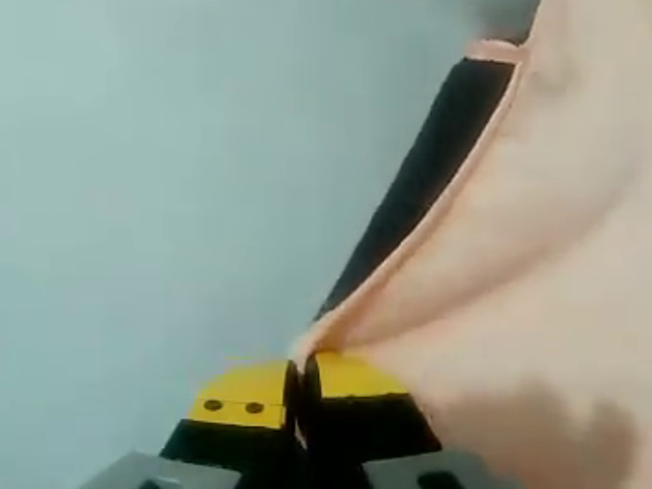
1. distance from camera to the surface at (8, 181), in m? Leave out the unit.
0.395
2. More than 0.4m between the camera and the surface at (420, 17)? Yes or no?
Yes
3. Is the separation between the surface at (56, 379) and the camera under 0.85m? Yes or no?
Yes
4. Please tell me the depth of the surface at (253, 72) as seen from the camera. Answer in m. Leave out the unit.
0.558
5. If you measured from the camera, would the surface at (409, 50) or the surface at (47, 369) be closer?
surface at (47, 369)
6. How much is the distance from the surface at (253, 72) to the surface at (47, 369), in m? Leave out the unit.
0.556
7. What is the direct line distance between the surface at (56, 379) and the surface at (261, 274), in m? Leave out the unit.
0.359
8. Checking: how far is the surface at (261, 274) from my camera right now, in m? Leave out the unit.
0.591
